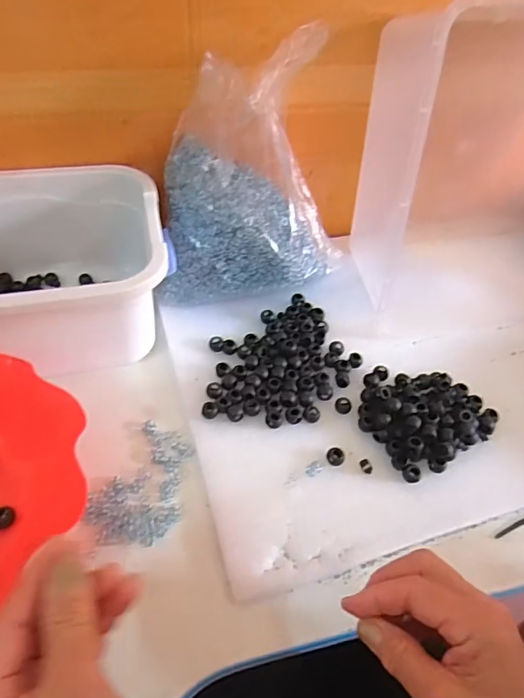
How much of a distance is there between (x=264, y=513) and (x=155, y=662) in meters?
0.125

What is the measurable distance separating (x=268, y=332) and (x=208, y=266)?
91 millimetres

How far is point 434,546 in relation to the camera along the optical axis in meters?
0.395

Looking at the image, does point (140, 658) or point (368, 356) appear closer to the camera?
point (140, 658)

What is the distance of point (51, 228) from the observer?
52.3 centimetres

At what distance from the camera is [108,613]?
0.259m

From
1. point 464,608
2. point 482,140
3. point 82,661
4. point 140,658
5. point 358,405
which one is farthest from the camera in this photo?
point 482,140

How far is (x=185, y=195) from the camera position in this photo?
0.486 m

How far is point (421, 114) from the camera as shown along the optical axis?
0.382 m

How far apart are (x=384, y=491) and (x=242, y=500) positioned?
11.8 cm

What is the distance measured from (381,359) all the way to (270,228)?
174 millimetres

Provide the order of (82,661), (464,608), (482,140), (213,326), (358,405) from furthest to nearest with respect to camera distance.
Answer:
(482,140)
(213,326)
(358,405)
(464,608)
(82,661)

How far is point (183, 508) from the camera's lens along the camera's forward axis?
39.9 cm

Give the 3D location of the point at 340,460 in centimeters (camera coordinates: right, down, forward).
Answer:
(6.7, 9.6, 42.4)

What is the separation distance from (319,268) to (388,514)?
0.283 m

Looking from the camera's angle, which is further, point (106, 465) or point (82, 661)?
point (106, 465)

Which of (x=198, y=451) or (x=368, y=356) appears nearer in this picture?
(x=198, y=451)

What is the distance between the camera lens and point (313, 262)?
55.0 centimetres

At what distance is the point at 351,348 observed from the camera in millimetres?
504

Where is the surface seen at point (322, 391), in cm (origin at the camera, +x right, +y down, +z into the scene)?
(5.7, 4.0, 46.8)

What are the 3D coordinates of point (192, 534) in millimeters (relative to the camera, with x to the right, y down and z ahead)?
(-55, 145, 386)

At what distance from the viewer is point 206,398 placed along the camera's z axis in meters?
0.456

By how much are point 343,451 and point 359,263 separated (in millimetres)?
247
